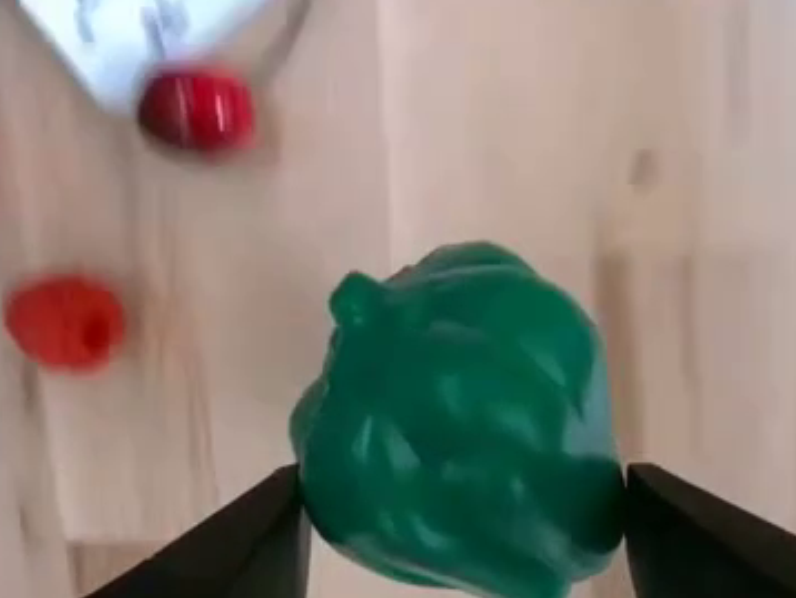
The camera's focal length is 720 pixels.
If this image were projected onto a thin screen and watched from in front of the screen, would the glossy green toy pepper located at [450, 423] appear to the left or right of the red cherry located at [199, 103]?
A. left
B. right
B

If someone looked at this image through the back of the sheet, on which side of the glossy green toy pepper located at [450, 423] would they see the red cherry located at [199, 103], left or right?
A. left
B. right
B

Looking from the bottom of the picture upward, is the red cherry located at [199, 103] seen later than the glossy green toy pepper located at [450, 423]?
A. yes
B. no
A

